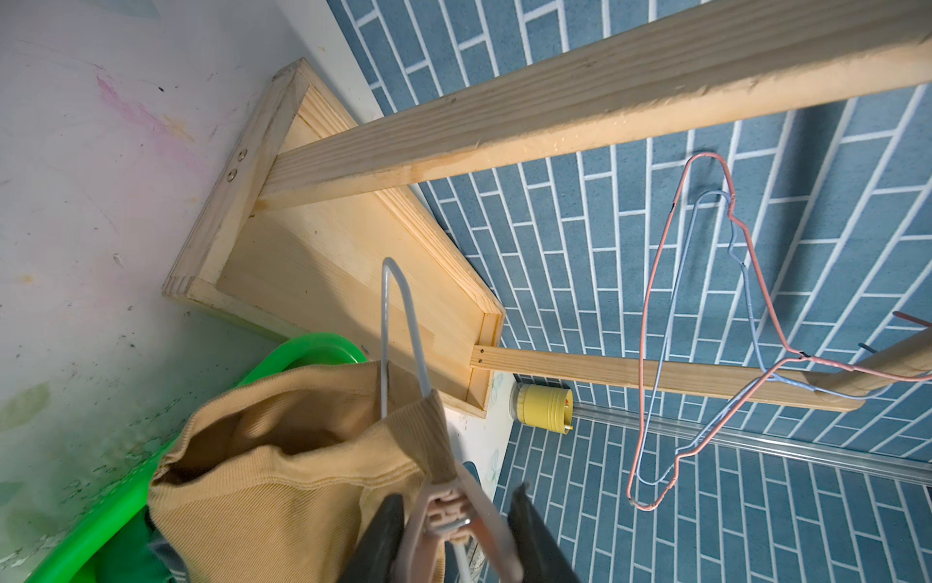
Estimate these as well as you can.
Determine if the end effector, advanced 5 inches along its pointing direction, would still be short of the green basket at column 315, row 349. Yes
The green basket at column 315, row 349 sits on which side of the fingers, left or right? Left
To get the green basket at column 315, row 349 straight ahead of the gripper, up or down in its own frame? Down
